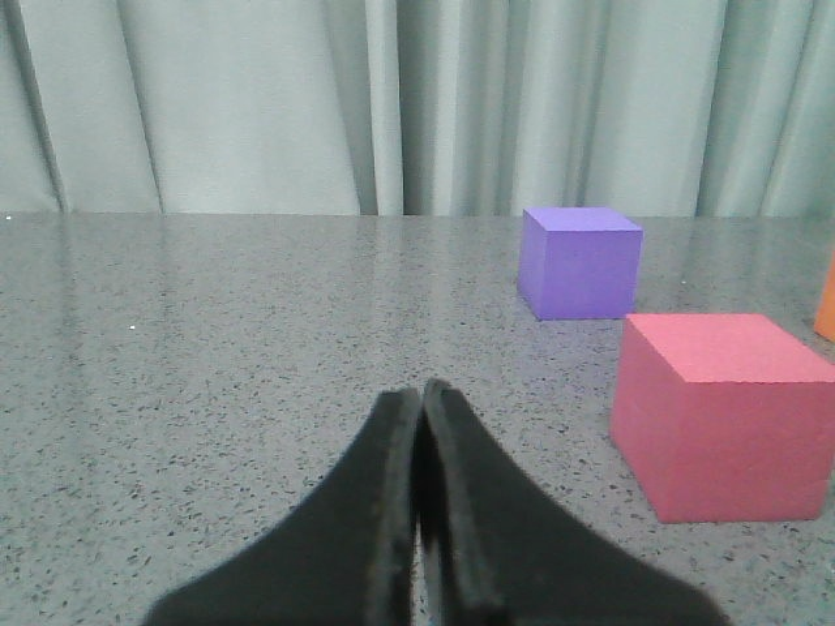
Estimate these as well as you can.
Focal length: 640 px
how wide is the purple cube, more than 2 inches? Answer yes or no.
Yes
